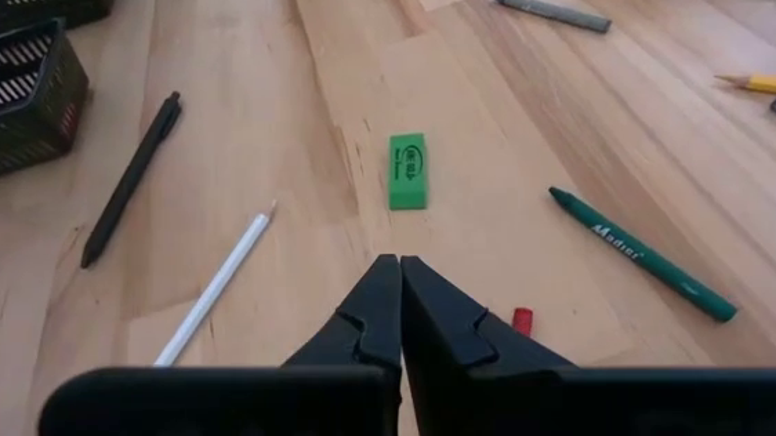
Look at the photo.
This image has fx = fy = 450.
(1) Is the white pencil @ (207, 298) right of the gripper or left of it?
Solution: left
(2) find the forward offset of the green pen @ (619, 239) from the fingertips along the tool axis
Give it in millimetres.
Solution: 86
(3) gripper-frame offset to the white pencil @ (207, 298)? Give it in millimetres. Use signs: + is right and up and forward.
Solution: [-88, -74, +99]
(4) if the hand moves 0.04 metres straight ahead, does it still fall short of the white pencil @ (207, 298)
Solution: yep
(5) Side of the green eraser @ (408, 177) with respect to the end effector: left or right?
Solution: right
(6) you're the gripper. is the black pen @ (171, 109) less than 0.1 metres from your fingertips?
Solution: nope
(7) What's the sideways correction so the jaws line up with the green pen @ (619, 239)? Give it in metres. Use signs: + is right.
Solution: +0.107
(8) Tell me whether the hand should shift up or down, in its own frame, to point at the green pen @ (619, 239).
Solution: down
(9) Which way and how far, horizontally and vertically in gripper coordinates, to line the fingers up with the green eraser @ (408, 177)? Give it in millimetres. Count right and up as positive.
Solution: [+16, -21]
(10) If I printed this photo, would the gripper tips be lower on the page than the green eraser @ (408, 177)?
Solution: yep
